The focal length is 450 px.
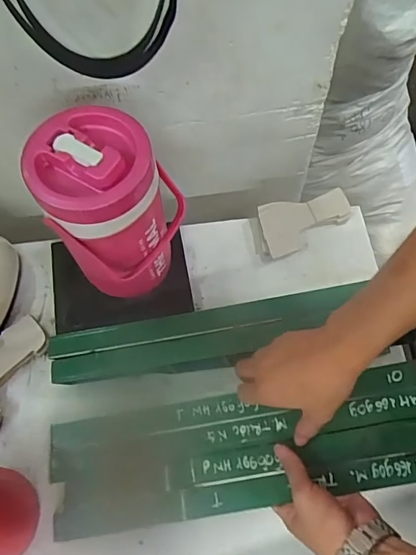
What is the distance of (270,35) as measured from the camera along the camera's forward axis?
60.2 cm

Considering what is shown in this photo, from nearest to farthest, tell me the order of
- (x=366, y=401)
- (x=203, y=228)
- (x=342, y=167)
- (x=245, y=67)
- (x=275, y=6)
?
(x=366, y=401)
(x=275, y=6)
(x=245, y=67)
(x=203, y=228)
(x=342, y=167)

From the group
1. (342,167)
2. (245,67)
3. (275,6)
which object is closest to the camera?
(275,6)

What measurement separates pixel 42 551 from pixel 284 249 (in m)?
0.52

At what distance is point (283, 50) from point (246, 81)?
0.217ft

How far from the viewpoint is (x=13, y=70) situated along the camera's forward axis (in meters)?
0.59

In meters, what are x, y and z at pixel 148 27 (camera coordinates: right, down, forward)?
(-0.072, -0.303, 0.549)

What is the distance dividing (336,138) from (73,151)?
798mm

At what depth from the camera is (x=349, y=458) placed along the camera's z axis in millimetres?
490

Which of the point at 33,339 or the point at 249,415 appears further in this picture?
the point at 33,339

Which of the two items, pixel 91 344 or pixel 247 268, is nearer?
pixel 91 344

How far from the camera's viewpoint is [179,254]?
67.8 centimetres

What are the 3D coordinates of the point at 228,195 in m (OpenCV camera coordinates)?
(0.042, -0.164, 0.900)

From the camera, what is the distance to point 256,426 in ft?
1.70

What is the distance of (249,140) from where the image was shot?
0.76m

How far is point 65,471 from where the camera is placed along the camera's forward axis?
55.7cm

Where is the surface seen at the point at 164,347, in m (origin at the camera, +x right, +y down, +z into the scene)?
(-0.058, 0.091, 0.585)

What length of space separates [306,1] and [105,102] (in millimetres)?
301

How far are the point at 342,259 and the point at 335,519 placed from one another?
0.40 meters

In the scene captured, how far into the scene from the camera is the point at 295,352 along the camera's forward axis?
0.43 m

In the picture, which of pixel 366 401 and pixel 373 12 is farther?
pixel 373 12

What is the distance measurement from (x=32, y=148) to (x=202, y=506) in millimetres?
427

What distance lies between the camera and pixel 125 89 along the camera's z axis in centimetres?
64.5
